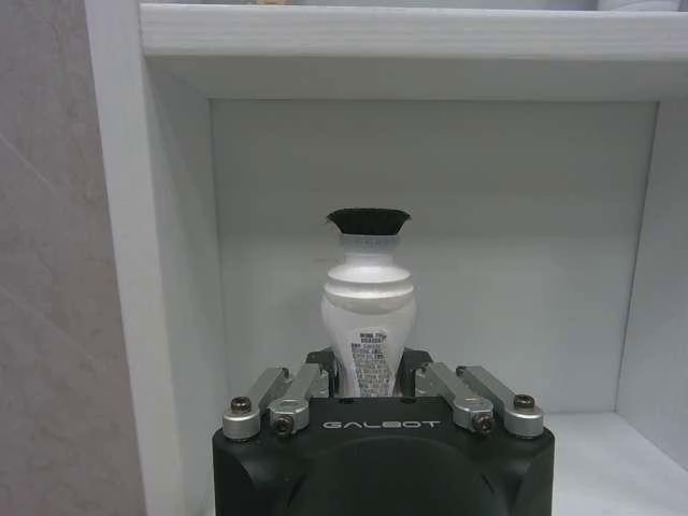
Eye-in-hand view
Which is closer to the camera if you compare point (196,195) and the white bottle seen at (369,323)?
The closer one is the white bottle seen at (369,323).
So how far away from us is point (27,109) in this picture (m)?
The camera is 0.236 m from point (27,109).
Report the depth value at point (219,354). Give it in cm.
Depth: 25.3 cm.
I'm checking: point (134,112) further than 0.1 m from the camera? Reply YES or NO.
YES
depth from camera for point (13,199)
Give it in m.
Estimated at 0.247 m.
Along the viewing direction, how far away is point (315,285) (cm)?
26.6 cm, roughly.
